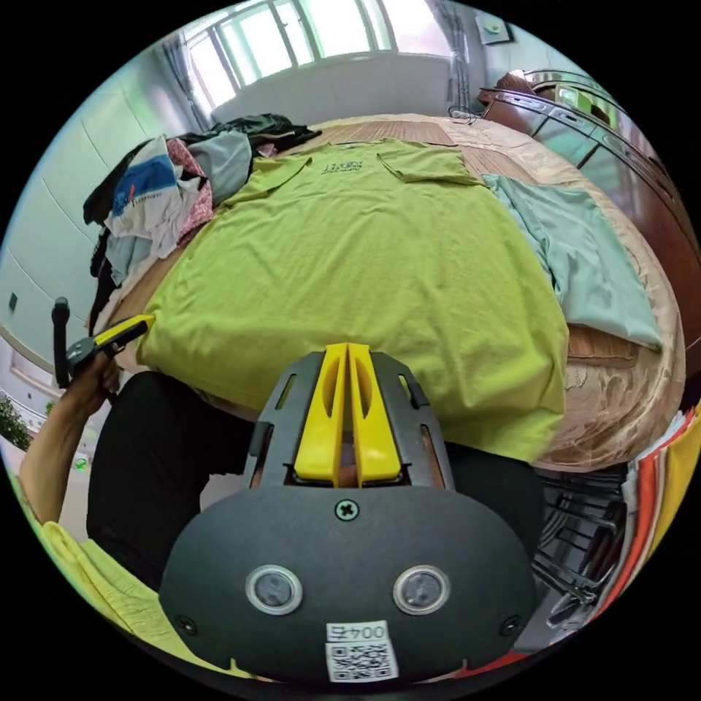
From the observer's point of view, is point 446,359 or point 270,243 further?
point 270,243

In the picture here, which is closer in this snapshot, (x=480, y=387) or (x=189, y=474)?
(x=480, y=387)

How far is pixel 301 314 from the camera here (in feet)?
0.729

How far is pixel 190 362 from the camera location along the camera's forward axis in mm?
264

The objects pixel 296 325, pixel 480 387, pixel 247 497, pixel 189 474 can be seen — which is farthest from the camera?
pixel 189 474

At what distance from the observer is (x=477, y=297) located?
7.56 inches

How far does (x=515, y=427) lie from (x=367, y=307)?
0.200 meters

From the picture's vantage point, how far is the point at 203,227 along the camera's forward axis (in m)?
0.408

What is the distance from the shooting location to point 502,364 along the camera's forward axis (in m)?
0.161

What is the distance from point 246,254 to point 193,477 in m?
0.429

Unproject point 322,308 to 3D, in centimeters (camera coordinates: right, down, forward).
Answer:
(-2.9, -5.1, 22.0)

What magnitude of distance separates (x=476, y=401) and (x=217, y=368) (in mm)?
314

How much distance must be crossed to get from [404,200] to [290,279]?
0.817ft

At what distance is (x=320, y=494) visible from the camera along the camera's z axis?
0.048m

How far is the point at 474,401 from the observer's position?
0.164m

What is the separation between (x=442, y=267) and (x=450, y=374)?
0.131 meters

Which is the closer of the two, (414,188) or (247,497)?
(247,497)

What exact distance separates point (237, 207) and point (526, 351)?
0.674 metres

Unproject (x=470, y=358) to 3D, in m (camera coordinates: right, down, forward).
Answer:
(0.114, 0.003, 0.171)

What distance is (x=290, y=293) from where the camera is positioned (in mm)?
240

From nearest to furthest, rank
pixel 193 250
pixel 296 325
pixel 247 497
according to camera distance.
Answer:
1. pixel 247 497
2. pixel 296 325
3. pixel 193 250

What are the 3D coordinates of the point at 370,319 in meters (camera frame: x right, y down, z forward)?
(0.022, -0.036, 0.203)

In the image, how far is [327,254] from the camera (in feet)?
0.846
